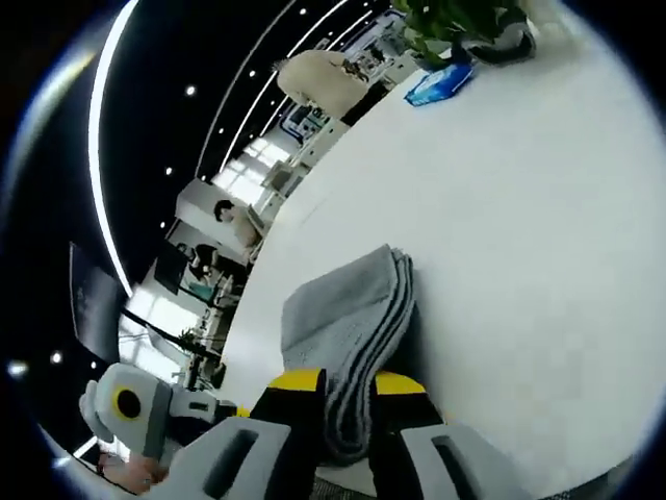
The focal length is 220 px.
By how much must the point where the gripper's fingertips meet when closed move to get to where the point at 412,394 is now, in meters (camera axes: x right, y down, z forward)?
(0.019, 0.000, -0.049)

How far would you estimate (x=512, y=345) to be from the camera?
0.322 ft

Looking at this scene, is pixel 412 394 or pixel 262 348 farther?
pixel 262 348

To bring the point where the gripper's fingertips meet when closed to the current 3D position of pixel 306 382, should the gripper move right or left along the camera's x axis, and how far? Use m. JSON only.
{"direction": "left", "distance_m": 0.027}

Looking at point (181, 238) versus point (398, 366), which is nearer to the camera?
point (398, 366)

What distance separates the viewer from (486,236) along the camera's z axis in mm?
150

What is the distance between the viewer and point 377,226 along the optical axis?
0.971ft

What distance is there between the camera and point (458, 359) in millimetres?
124

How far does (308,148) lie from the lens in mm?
2439

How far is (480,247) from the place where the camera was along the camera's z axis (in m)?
0.152

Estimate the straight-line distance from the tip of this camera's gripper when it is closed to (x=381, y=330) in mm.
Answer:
20

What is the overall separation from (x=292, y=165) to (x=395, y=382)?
9.630ft

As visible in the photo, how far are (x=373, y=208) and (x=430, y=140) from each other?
0.498ft

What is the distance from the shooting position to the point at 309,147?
2.430m

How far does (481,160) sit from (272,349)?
1.423 ft

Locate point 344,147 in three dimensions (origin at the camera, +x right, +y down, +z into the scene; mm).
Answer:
(11, -466, 787)

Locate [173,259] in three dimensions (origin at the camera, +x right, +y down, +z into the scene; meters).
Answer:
(-1.442, -0.038, 1.469)

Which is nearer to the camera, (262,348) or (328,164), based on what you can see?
(262,348)

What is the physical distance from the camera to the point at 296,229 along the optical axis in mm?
674

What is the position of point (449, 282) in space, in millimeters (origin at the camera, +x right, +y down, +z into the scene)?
(87, 15, 163)

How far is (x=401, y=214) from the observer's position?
264 mm

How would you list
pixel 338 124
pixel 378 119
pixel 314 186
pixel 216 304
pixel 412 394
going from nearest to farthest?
pixel 412 394 < pixel 378 119 < pixel 314 186 < pixel 216 304 < pixel 338 124

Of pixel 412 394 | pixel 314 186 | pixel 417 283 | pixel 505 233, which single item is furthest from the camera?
pixel 314 186

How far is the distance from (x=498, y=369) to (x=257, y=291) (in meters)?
0.708

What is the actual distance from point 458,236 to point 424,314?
0.246 ft

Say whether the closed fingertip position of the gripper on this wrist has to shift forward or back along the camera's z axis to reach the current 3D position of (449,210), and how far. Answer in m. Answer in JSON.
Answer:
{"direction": "forward", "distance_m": 0.071}

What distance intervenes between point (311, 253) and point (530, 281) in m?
0.391
